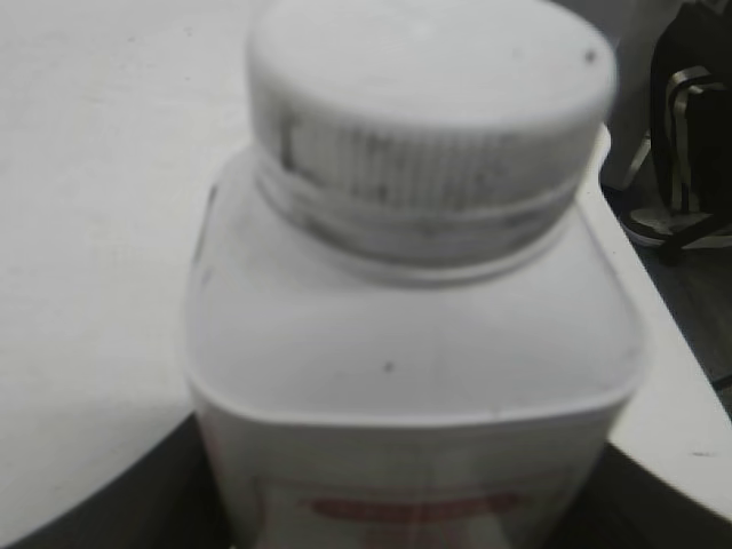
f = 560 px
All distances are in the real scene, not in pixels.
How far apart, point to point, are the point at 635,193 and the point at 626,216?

About 0.09 meters apart.

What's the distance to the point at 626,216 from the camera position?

About 1.53 meters.

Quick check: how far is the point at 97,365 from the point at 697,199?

Just about 1.44 meters.

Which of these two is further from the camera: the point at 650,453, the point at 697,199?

The point at 697,199 is more distant.

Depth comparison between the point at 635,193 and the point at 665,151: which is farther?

The more distant is the point at 635,193.

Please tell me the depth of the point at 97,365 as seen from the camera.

Estimated at 0.21 meters.

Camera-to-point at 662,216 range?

About 1.46 meters.

